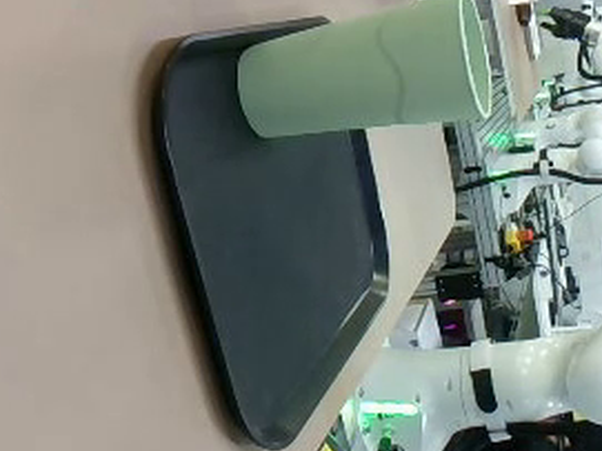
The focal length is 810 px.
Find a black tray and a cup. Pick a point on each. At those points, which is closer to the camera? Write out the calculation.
Black tray: at (281, 225), depth ≈ 56.9 cm
Cup: at (414, 61), depth ≈ 48.2 cm
Comparison: 48.2 < 56.9
Answer: cup
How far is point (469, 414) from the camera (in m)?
1.03
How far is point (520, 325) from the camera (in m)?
2.73
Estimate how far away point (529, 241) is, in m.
2.68
